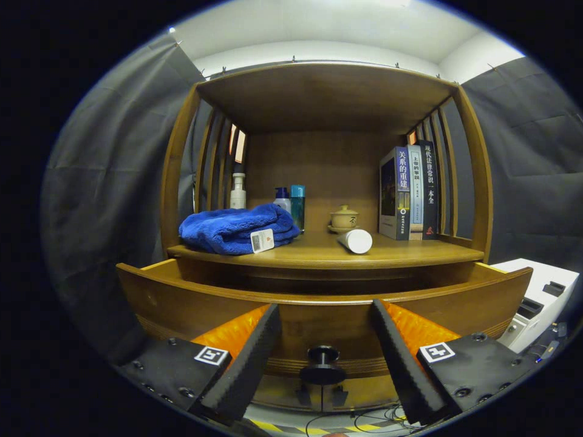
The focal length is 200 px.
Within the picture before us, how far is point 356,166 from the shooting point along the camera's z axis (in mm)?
599

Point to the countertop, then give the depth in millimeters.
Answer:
(322, 255), 291 millimeters

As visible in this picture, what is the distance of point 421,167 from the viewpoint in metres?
0.38

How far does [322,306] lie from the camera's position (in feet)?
0.48

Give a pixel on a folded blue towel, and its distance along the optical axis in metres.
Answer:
(233, 229), 0.272 metres

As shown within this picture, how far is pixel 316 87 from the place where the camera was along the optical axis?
1.151ft

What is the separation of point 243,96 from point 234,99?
0.03m

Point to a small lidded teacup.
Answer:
(344, 218)

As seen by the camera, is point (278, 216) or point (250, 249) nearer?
point (250, 249)

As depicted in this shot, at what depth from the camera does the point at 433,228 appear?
380 millimetres

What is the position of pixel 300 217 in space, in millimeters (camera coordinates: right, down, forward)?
(25, -3, 541)

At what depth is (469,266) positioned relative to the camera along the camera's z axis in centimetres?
22.3

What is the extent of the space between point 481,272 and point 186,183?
1.29 meters

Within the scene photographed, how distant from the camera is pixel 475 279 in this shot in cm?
19.9

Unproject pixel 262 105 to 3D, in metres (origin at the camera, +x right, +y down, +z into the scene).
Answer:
(-0.091, -0.339, 0.439)

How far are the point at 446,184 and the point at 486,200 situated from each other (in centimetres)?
17.1

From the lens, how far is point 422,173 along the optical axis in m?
0.38

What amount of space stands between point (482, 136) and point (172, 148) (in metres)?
0.56

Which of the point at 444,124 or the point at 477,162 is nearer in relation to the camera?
the point at 477,162

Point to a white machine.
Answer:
(540, 300)

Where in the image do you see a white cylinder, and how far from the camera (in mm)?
(355, 240), 279 mm

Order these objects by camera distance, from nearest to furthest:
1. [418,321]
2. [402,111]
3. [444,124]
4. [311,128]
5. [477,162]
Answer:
[418,321] < [477,162] < [444,124] < [402,111] < [311,128]
